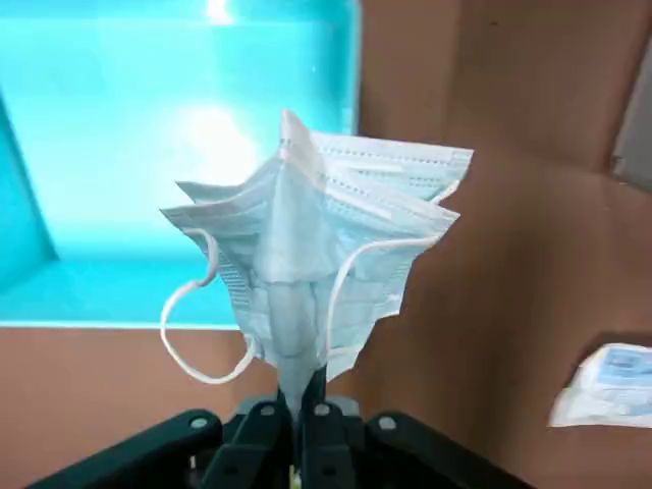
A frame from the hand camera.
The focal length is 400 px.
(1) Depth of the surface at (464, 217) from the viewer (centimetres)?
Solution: approximately 38.7 cm
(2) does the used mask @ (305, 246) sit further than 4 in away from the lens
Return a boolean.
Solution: true
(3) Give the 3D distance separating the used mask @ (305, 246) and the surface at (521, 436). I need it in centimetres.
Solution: approximately 52.5 cm
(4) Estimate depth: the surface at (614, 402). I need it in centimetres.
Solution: approximately 48.7 cm
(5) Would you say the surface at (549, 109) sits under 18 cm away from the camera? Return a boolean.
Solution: false
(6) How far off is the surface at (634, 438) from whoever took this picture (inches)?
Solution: approximately 20.7 in
